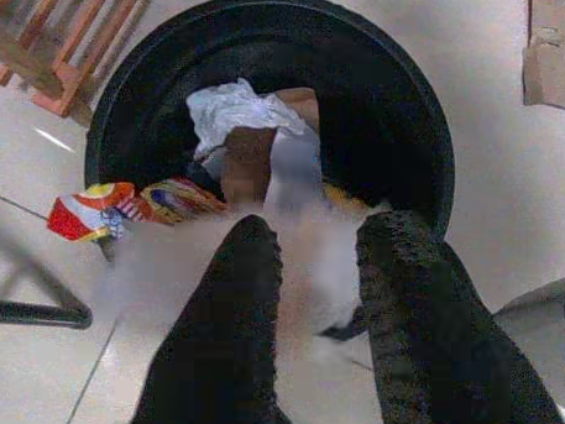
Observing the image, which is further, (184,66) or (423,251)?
(184,66)

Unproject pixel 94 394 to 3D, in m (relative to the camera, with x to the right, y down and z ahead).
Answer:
(-0.216, 0.210, 0.577)

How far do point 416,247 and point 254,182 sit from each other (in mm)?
396

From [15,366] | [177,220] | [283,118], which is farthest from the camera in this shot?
[15,366]

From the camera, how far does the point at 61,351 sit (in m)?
0.579

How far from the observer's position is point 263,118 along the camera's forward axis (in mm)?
471

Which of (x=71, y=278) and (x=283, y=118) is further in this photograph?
(x=71, y=278)

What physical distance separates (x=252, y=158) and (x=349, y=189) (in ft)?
0.330

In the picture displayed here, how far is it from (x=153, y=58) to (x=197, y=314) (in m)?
0.334

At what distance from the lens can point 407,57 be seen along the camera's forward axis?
0.365 m

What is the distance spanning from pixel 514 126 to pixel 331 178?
0.966 ft

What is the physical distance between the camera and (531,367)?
0.064m

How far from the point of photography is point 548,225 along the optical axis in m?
0.638

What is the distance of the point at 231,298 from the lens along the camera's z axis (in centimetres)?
7.0

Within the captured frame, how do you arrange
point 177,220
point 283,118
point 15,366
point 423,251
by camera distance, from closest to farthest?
1. point 423,251
2. point 177,220
3. point 283,118
4. point 15,366

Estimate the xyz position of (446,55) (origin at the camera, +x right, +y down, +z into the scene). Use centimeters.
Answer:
(21.6, -20.7, 65.8)

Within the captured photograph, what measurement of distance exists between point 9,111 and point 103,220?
352 mm

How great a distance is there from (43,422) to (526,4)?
803 millimetres

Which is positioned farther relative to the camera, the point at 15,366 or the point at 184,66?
the point at 15,366

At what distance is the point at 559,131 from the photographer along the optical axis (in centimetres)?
65.6

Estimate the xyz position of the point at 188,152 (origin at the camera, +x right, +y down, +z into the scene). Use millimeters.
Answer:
(-93, -59, 499)

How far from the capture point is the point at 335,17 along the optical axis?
36.6 centimetres

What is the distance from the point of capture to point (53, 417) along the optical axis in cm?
57.2
